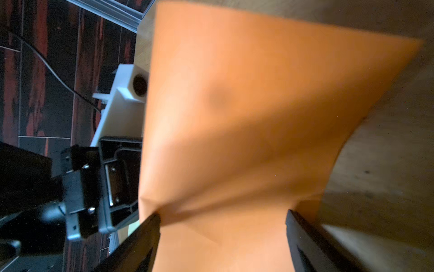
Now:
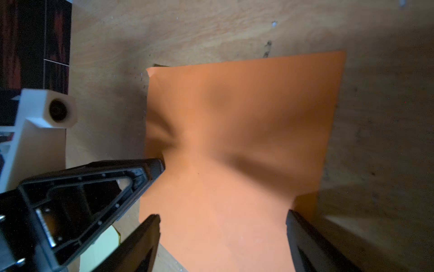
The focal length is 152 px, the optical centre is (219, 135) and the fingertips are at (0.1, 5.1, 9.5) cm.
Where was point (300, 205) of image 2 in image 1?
[301, 208]
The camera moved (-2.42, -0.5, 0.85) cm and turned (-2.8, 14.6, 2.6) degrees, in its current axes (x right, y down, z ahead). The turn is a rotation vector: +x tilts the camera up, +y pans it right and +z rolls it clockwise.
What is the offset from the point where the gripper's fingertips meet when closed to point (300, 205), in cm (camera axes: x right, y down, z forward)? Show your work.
In image 1: (301, 208)
Lens distortion: small
Corrected for the turn = (301, 208) rotated by (2.8, -14.6, -2.6) degrees = (258, 190)
Shift in x = 258 − 300 = -42 px
Pixels from centre = 258 − 219 = 39 px
Depth = (focal length × move right − pixels from centre × move ahead) ÷ shift = (152 × (-2.42) − 39 × 0.85) ÷ (-42) = (-367.84 − 33.15) ÷ (-42) = -400.99 ÷ (-42) = 9.5 cm
Right of the camera ≈ 5.1 cm
Down from the camera ≈ 4.1 cm
Offset = (right, down, depth) − fingertips = (5.1, 4.1, 9.5) − (0.1, 5.1, 9.5) = (5.0, -1.0, 0.0) cm
Between the fingers? no
